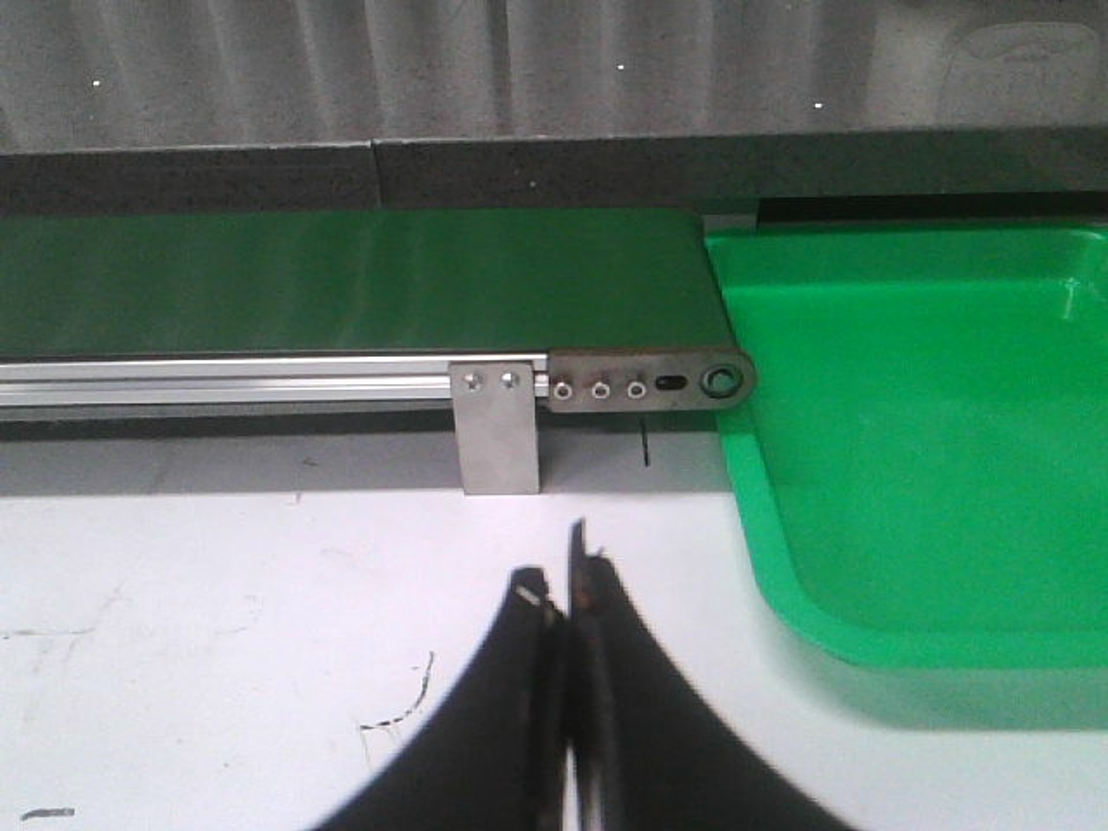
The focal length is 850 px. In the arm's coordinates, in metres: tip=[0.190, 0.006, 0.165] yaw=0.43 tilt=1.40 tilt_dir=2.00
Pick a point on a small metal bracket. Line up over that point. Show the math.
Small metal bracket: at (490, 390)
Where the gripper would land: below the picture
Error right in the picture ≈ -0.031 m
Error up in the picture ≈ 0.209 m
Picture right, in the arm's axes = (cos(yaw), sin(yaw)) = (cos(0.43), sin(0.43)) = (0.909, 0.417)
Picture up, in the arm's axes = (-sin(yaw), cos(yaw)) = (-0.417, 0.909)
Move = error right · picture right + error up · picture up = -0.031 · (0.909, 0.417) + 0.209 · (-0.417, 0.909) = (-0.115, 0.177) m
Target = tip + move = (0.190, 0.006) + (-0.115, 0.177) = (0.075, 0.183) m
Length of the move = √((-0.115)² + 0.177²) = 0.211 m
Already lined up (within 0.02 m)? 0.211 ≥ 0.02, so no
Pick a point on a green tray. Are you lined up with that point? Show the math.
Green tray: at (918, 445)
Where the gripper would land: below the picture
Error right in the picture ≈ 0.156 m
Error up in the picture ≈ 0.239 m
Picture right, in the arm's axes = (cos(yaw), sin(yaw)) = (cos(0.43), sin(0.43)) = (0.909, 0.417)
Picture up, in the arm's axes = (-sin(yaw), cos(yaw)) = (-0.417, 0.909)
Move = error right · picture right + error up · picture up = 0.156 · (0.909, 0.417) + 0.239 · (-0.417, 0.909) = (0.042, 0.282) m
Target = tip + move = (0.190, 0.006) + (0.042, 0.282) = (0.232, 0.288) m
Length of the move = √(0.042² + 0.282²) = 0.285 m
Lined up (within 0.02 m)? 0.285 ≥ 0.02, so no
